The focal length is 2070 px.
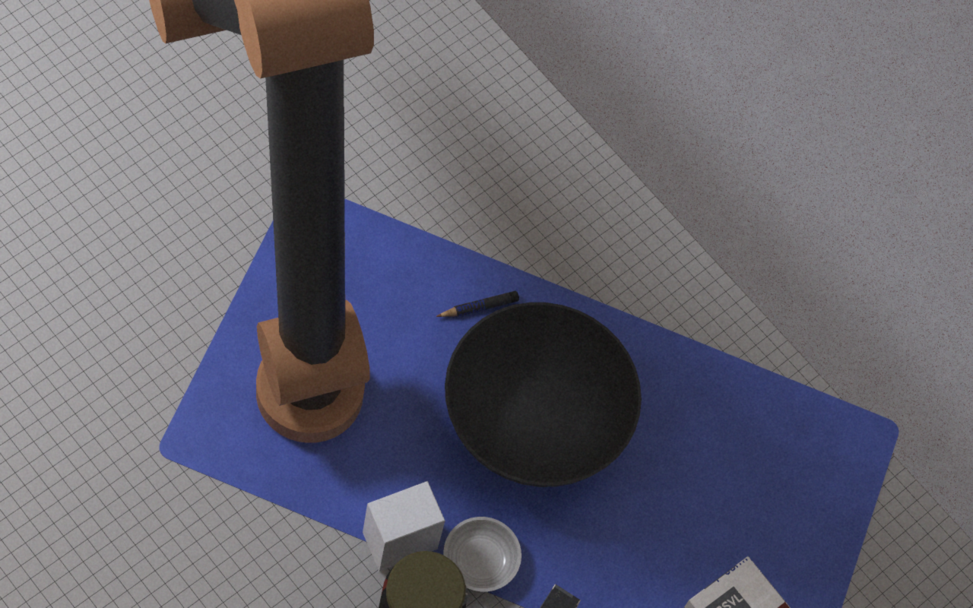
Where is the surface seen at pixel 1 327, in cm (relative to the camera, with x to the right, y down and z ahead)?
(-49.1, 2.4, 210.0)

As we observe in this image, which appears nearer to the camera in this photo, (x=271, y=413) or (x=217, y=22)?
(x=217, y=22)

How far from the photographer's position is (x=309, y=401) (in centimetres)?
203.9

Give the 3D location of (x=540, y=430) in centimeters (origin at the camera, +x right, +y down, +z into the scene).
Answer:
(5.5, 12.9, 211.1)

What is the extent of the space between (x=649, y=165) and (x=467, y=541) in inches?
44.57

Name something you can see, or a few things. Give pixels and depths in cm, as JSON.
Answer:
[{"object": "box", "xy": [403, 525], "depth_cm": 196.4}]

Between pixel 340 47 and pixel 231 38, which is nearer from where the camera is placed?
pixel 340 47

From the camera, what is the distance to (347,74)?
227.0cm

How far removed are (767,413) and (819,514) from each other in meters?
0.120

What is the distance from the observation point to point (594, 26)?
315.4cm

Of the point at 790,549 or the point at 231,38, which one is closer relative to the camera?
the point at 790,549

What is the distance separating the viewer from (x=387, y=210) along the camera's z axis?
2.205 metres

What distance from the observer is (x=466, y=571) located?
2038 mm

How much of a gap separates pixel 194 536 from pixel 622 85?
1315 millimetres

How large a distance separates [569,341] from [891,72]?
1247 millimetres

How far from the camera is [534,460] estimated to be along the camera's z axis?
82.43 inches

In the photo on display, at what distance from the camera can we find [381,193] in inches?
87.10

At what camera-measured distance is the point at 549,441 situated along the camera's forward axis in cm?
210.7
